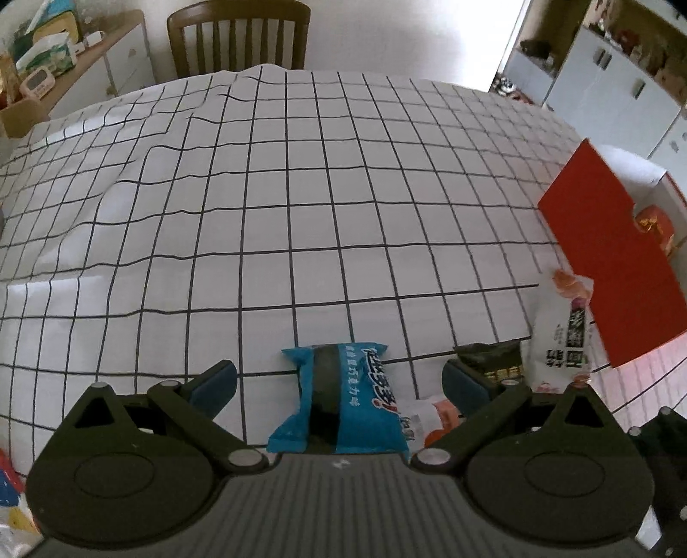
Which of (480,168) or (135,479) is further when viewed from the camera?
(480,168)

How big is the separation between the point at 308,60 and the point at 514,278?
1.055m

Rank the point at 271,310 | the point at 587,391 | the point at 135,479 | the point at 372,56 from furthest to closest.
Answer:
the point at 372,56 > the point at 271,310 > the point at 587,391 > the point at 135,479

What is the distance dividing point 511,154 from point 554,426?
0.412m

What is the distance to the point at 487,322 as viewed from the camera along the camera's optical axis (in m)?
0.241

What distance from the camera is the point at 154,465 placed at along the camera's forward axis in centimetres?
5.0

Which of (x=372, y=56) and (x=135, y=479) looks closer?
(x=135, y=479)

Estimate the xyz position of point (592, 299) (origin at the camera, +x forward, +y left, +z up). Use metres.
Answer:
(0.258, -0.262, -0.013)

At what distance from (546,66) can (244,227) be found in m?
2.901

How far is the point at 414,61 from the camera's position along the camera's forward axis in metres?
0.962

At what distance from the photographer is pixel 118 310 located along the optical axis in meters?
0.208

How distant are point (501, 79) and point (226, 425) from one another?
3.081 metres

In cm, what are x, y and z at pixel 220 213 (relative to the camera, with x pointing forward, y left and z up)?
(26.2, 10.4, 6.3)

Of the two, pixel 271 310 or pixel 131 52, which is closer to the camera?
pixel 271 310

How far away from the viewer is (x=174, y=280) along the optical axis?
0.227 metres

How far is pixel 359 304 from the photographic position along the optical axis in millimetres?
237

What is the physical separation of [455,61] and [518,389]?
1313mm

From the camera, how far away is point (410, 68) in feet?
3.251

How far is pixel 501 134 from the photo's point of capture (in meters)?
0.390

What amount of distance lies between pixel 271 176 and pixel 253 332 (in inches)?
6.09

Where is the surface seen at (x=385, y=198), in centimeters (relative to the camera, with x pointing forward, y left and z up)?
(29.1, -4.2, 8.2)

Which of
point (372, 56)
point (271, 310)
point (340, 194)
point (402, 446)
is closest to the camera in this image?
point (402, 446)

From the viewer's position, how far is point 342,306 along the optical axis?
0.770 ft
